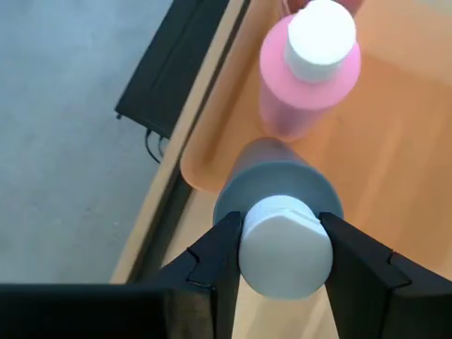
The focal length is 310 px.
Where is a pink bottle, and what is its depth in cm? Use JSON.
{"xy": [309, 51], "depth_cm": 12.2}
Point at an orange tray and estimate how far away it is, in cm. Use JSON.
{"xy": [408, 147], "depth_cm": 27.8}
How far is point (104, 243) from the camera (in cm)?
113.4
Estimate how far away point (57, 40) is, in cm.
116.1
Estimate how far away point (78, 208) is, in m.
1.14
